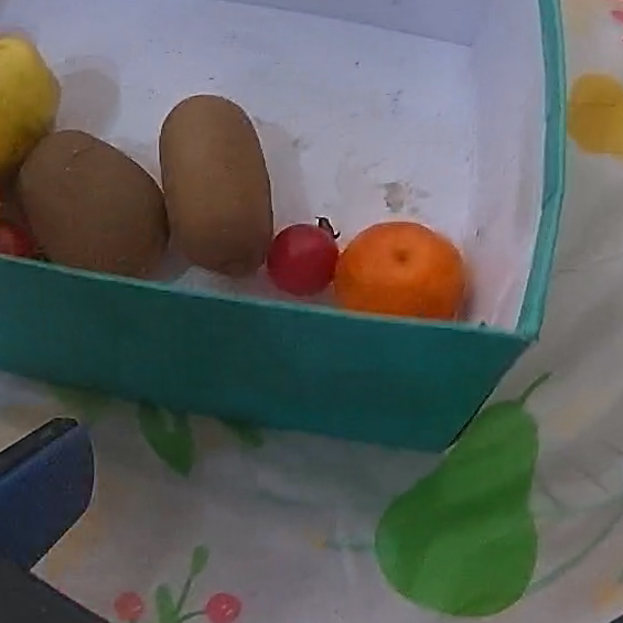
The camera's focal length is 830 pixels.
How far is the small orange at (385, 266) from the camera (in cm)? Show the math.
True size ≈ 4.6 cm
Endpoints: (339, 261), (466, 275)
Size in the image = √((466 - 339)² + (275 - 261)²) = 128 px
Distance = focal length · true size / size in the image = 830 · 4.6 / 128 = 29.8 cm
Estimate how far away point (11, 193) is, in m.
0.315
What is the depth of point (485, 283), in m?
0.286
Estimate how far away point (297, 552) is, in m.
0.273
